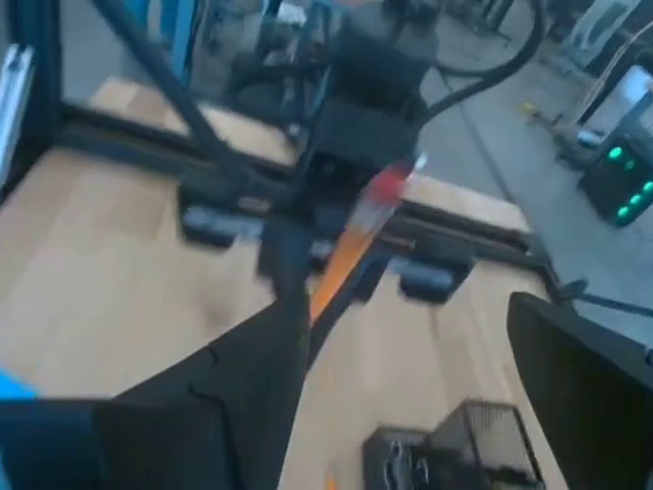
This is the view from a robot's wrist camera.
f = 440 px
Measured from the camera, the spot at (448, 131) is 359 cm away.
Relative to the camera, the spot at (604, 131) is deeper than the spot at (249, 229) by 422 cm.
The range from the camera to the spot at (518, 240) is 74 cm.
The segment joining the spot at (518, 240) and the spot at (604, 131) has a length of 476 cm.
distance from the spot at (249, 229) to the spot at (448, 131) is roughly 361 cm
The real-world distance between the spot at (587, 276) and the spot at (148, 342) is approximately 301 cm.
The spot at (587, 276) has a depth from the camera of 275 cm.
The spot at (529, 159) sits 384 cm from the camera.
